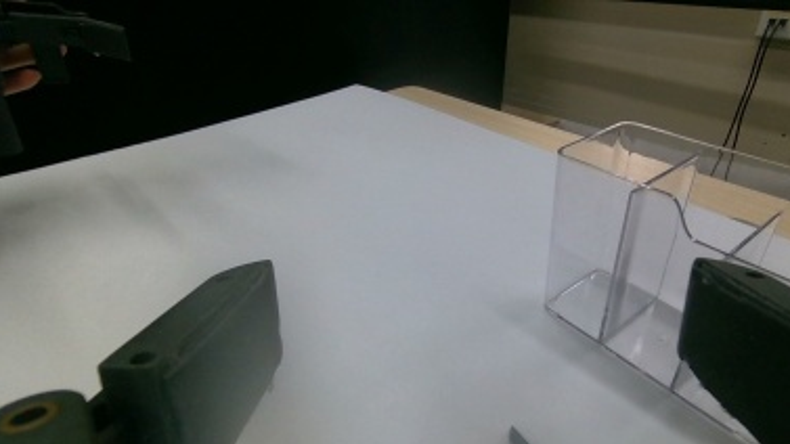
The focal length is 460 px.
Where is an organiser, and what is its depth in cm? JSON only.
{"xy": [667, 200], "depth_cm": 18.1}
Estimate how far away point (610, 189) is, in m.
0.201
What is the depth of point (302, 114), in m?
0.593
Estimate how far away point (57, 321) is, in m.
0.288
